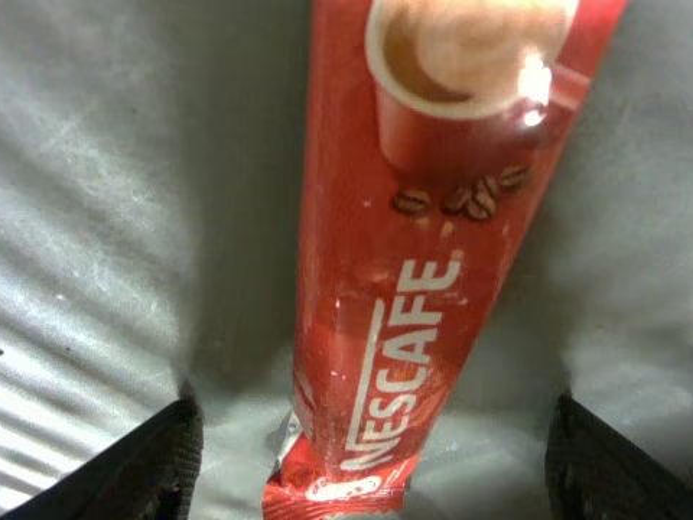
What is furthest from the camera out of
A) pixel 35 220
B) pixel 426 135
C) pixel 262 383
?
pixel 262 383

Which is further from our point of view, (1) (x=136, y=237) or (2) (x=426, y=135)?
(1) (x=136, y=237)

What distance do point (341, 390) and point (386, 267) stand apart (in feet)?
0.083

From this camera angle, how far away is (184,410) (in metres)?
0.092

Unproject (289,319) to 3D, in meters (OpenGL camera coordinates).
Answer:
(-0.010, -0.010, -0.081)

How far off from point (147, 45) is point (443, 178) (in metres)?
0.037

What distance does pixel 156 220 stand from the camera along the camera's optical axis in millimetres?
69

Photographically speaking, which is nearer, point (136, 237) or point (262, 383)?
point (136, 237)

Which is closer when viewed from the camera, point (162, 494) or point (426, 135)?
point (426, 135)

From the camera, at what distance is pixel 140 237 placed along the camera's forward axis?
7.1 cm

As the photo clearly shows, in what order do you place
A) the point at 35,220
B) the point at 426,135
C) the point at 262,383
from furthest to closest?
the point at 262,383 → the point at 35,220 → the point at 426,135

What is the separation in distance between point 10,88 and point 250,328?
1.87 inches

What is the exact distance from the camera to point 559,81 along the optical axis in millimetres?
48

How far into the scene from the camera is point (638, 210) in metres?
0.063

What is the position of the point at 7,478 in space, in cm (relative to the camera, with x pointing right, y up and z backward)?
(-8.6, -5.5, -12.1)

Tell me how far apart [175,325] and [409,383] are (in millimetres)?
42

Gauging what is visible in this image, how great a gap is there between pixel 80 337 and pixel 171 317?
0.019 m

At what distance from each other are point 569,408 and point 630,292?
0.026 m

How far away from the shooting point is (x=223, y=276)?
76mm

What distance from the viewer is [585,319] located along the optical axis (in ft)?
0.252

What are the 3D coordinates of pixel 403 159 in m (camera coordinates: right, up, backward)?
(0.006, 0.011, -0.050)

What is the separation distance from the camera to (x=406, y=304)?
0.205 feet

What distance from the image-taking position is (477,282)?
62mm
